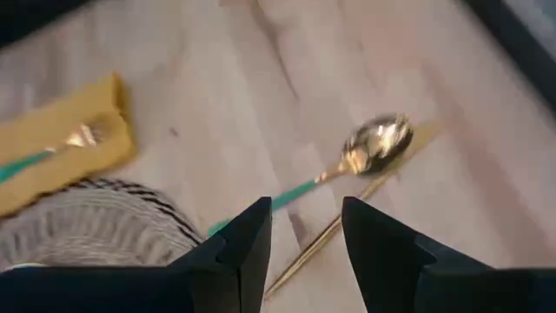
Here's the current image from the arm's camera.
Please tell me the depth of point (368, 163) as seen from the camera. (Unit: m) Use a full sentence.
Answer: The depth of point (368, 163) is 0.238 meters.
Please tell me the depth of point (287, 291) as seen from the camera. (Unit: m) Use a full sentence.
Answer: The depth of point (287, 291) is 0.229 meters.
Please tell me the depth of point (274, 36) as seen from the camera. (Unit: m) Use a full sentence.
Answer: The depth of point (274, 36) is 0.304 meters.
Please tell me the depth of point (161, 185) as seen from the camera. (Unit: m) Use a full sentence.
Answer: The depth of point (161, 185) is 0.289 meters.
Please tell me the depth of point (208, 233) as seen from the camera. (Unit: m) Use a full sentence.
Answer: The depth of point (208, 233) is 0.261 meters.
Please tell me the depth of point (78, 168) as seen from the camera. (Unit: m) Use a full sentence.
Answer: The depth of point (78, 168) is 0.308 meters.
